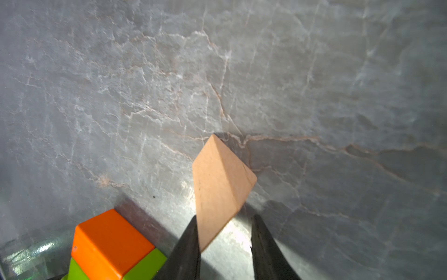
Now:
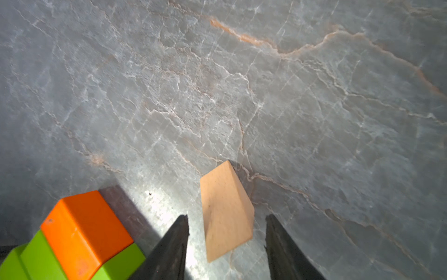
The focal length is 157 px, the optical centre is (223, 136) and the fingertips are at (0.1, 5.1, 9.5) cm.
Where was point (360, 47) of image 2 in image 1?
out of view
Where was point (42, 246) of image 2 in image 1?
[77, 271]
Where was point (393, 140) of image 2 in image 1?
[422, 10]
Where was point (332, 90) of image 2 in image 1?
out of view
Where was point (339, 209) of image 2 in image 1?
[364, 140]
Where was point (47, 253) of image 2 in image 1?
[83, 276]
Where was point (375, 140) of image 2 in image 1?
[392, 25]
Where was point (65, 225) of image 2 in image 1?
[86, 248]
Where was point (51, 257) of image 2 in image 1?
[86, 278]
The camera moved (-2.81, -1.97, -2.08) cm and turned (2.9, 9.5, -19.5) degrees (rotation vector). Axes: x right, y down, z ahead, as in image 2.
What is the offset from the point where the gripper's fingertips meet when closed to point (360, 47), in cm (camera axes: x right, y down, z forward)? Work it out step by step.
Same point in image 1: out of view, so can't triangulate
Estimated depth ≈ 11.4 cm
Right of the camera ≈ 9.9 cm
Down from the camera ≈ -6.0 cm
Offset = (right, down, depth) - fingertips = (9.9, -6.0, 11.4) - (0.1, 5.1, 9.5) = (9.8, -11.1, 1.9) cm
Would closing now pinch that exact spot? no
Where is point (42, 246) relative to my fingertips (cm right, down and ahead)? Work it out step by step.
Same point in image 1: (77, 271)
Lens distortion: small
Corrected for the turn = (77, 271) rotated by (-2.9, -9.5, 19.5) degrees = (-43, 241)
Shift in x = -43 - 42 = -85 px
Pixels from centre = -43 - 223 = -266 px
Depth = (focal length * move right - pixels from centre * move ahead) / shift = (157 * (-2.81) - (-266) * (-2.08)) / (-85) = (-441.17 - 553.28) / (-85) = -994.45 / (-85) = 11.7 cm
Right of the camera ≈ -13.6 cm
Down from the camera ≈ 7.6 cm
Offset = (right, down, depth) - fingertips = (-13.6, 7.6, 11.7) - (0.1, 5.1, 9.5) = (-13.7, 2.5, 2.2) cm
Would closing now pinch that exact spot? no
